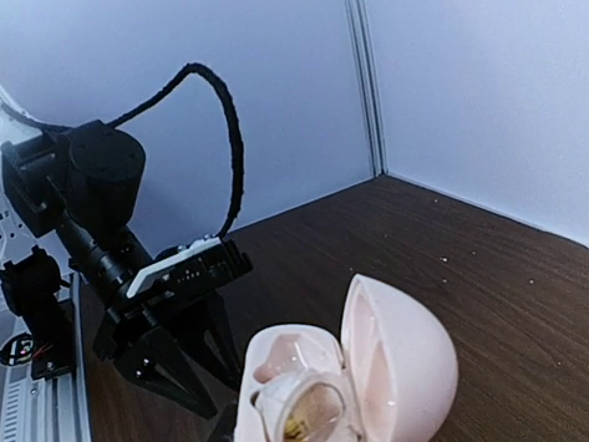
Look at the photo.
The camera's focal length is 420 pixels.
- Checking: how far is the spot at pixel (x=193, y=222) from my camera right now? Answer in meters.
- approx. 0.844 m
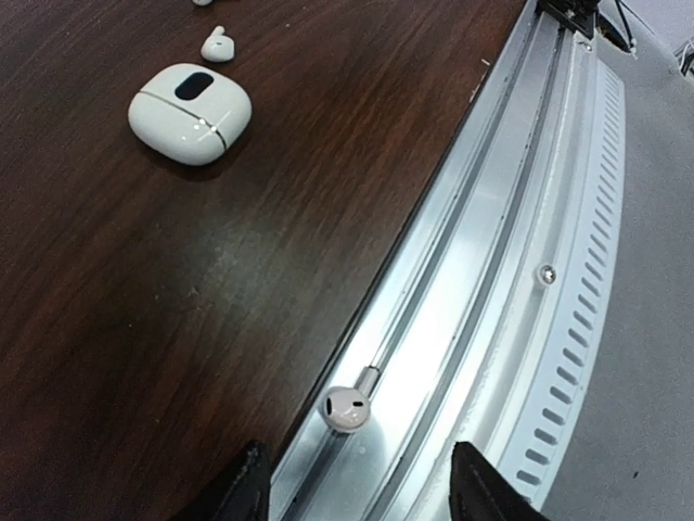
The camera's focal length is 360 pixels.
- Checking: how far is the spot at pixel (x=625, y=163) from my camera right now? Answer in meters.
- approx. 0.228 m
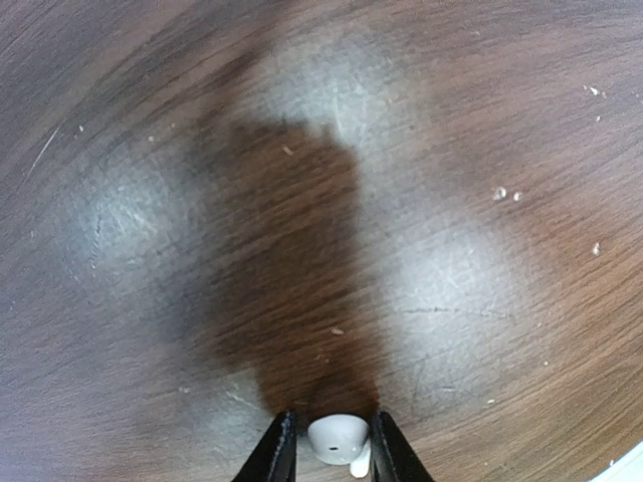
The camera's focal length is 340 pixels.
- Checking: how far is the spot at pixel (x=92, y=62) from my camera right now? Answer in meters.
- approx. 0.064 m
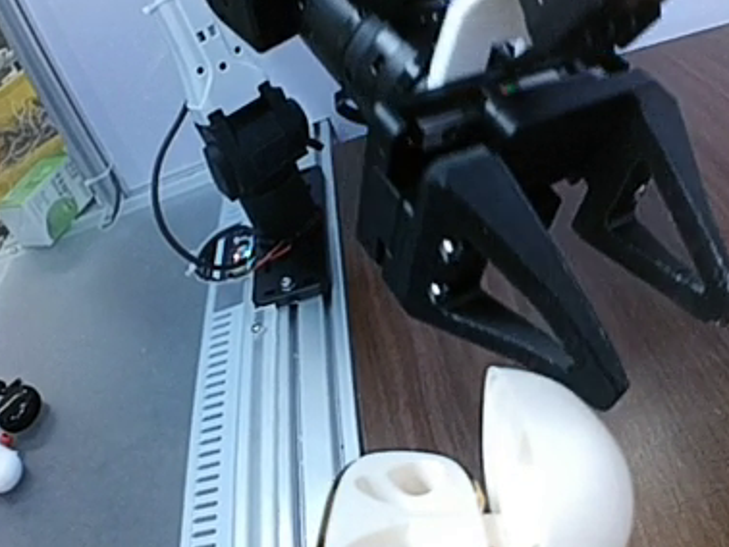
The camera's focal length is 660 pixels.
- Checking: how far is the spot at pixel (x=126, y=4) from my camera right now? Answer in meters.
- approx. 0.662 m
